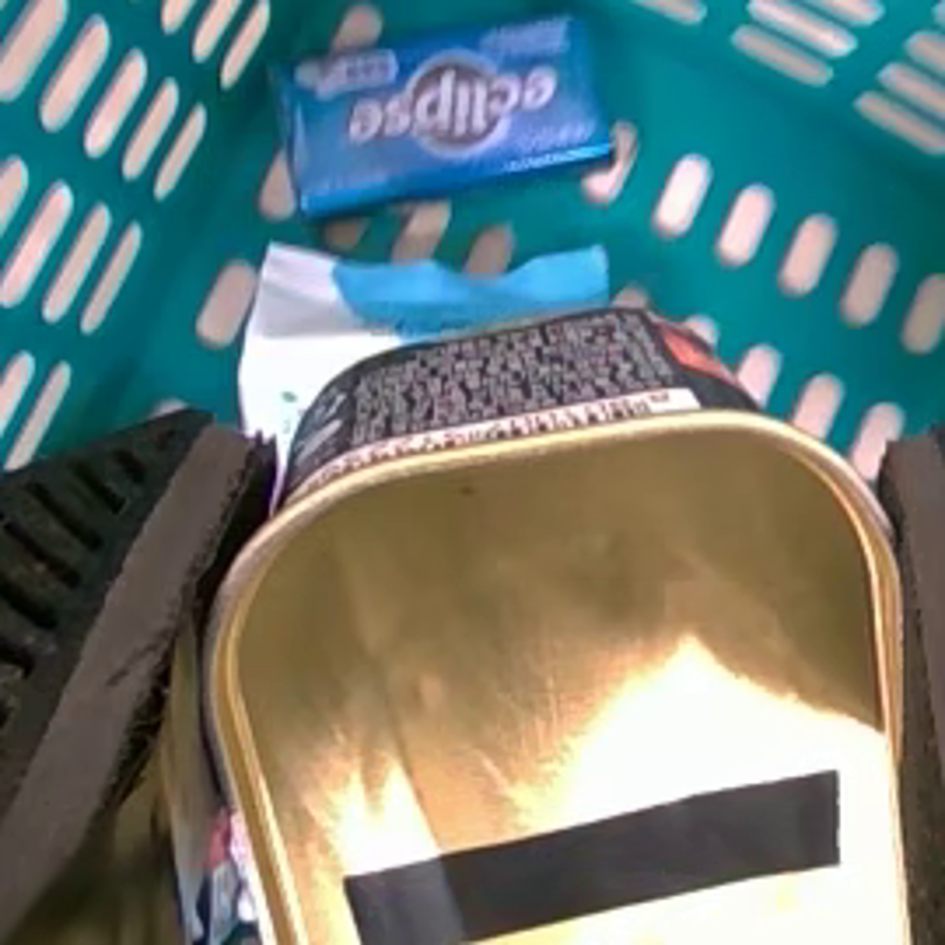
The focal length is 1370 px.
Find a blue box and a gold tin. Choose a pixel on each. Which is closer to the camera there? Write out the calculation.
Blue box: at (460, 110), depth ~ 32.3 cm
Gold tin: at (421, 715), depth ~ 10.6 cm
Depths: 10.6 < 32.3
Closer: gold tin
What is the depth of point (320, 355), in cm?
29.2
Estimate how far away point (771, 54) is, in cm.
32.8
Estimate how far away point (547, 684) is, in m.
0.107
